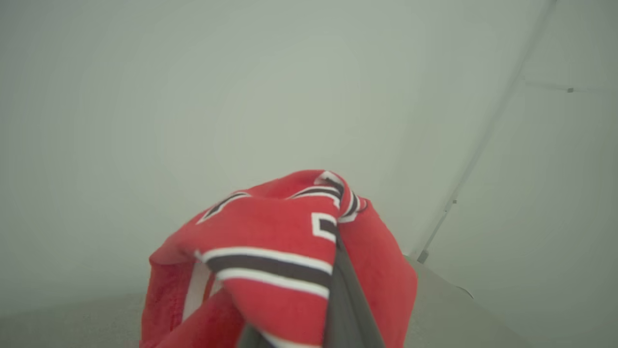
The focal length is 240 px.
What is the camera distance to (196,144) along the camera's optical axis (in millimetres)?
403

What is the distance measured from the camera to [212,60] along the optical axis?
0.362 metres

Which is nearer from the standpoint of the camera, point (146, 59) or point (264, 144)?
point (146, 59)

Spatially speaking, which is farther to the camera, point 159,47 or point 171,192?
point 171,192

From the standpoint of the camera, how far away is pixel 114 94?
0.326 metres

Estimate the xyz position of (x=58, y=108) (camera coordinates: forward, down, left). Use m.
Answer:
(0.300, -0.110, 0.329)

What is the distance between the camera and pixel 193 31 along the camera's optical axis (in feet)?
1.097

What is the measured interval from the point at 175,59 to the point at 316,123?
0.250 meters

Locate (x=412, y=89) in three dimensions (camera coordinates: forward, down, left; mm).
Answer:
(544, -237, -239)

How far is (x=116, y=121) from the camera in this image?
13.42 inches

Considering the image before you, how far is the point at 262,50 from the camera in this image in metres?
0.383

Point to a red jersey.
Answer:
(270,232)

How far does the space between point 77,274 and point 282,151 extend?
431 mm

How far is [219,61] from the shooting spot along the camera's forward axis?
1.202 feet

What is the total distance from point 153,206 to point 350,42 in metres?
0.459

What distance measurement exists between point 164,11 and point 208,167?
0.229 metres

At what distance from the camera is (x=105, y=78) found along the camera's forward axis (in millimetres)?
312

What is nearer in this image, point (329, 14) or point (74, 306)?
point (74, 306)
